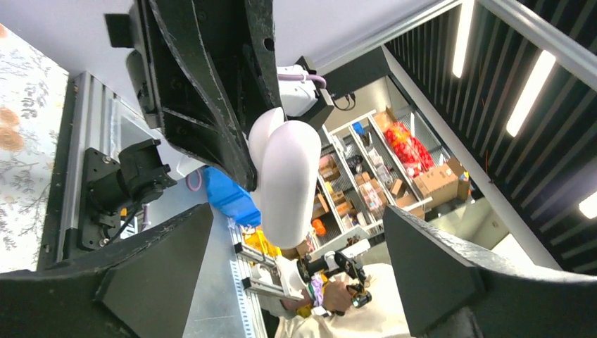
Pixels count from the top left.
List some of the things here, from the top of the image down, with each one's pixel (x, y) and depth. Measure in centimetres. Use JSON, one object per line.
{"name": "fluorescent ceiling light", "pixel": [461, 50], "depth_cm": 327.4}
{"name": "fluorescent ceiling light", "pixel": [545, 61], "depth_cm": 227.0}
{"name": "cardboard box", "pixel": [384, 120], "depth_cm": 434.5}
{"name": "red plastic bag", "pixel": [410, 152], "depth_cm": 395.8}
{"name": "cardboard box", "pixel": [360, 179], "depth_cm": 408.9}
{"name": "cardboard box", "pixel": [441, 183], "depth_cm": 365.6}
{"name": "cardboard box", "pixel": [398, 189], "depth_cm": 386.2}
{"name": "cardboard box", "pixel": [338, 198], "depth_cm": 422.3}
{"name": "cardboard box", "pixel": [320, 207], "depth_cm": 422.4}
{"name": "cardboard box", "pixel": [343, 209], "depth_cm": 412.4}
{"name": "orange plastic object", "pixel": [317, 224], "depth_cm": 413.3}

